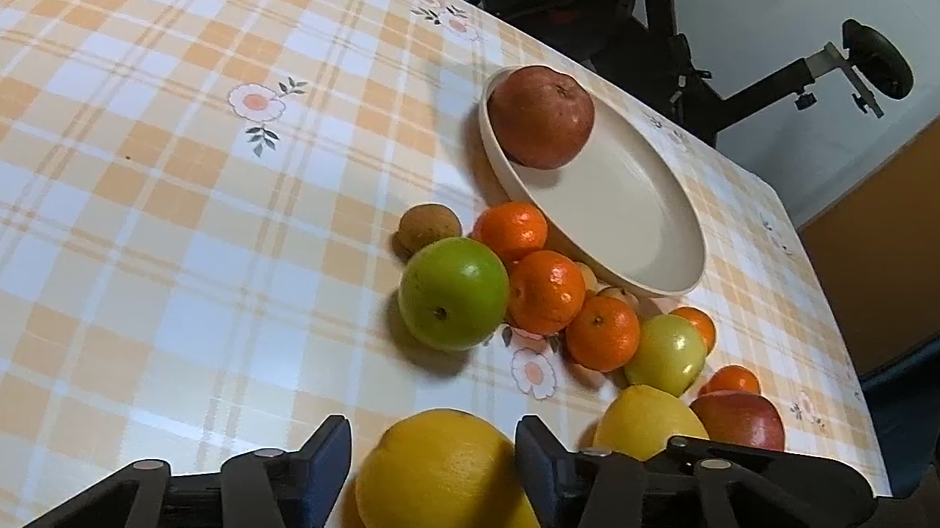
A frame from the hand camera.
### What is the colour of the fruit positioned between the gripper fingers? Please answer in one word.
Yellow

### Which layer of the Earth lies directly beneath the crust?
The mantle

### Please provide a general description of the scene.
A variety of round fruits is arranged on a table with a checked, floral-patterned covering, and one reddish fruit rests in a pale oval dish. Dark gripper fingers are visible at the bottom of the view, on either side of a yellow fruit. Black equipment stands beyond the far edge of the table.

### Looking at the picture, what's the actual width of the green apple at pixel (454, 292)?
44 mm.

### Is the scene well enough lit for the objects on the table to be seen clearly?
Yes, the lighting is bright enough for the objects on the table to be seen clearly.

